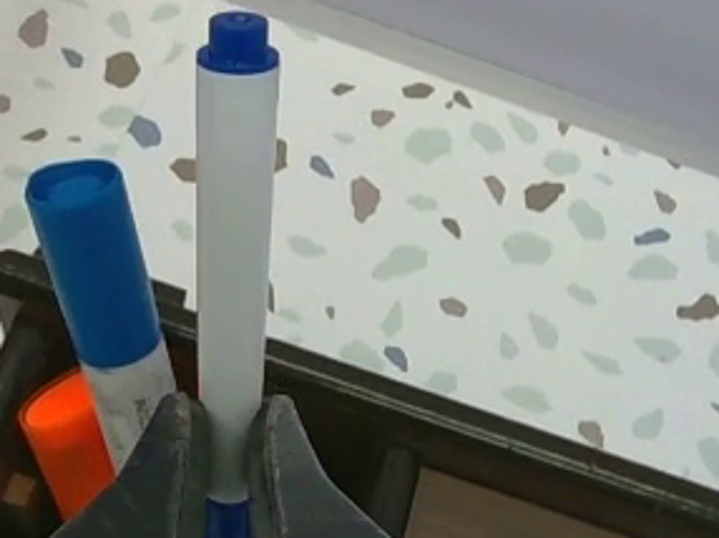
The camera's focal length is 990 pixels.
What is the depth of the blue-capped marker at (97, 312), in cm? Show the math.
True span ≈ 1.4 cm
Opposite edges: (66, 322), (152, 296)
Apparent span = sqrt((152 - 66)^2 + (322 - 296)^2) = 90 px
Distance from the camera = focal length * true span / apparent span = 990 * 1.4 / 90 = 15.4 cm
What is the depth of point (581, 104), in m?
0.426
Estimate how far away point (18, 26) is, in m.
0.406
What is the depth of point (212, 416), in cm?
13.3
